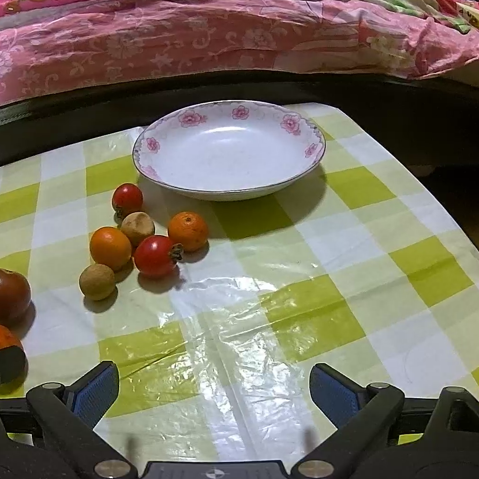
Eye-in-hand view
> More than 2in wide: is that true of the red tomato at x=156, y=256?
No.
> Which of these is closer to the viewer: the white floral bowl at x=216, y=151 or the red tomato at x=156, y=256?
The red tomato.
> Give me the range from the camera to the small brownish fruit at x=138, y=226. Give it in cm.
26.2cm.
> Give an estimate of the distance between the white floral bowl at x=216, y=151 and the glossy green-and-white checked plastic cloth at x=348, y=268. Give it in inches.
7.5in.
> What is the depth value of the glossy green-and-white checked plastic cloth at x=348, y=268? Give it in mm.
246mm.
